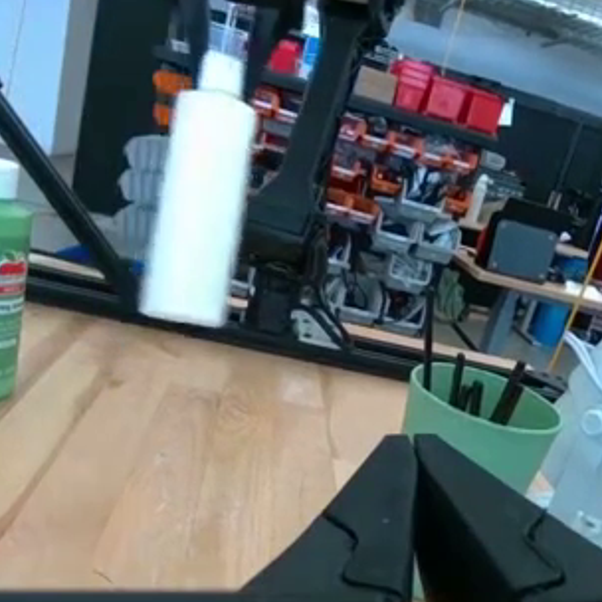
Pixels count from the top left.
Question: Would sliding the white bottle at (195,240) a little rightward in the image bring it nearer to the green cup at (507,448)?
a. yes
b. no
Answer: a.

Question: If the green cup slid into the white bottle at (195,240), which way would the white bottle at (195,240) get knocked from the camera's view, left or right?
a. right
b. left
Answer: b.

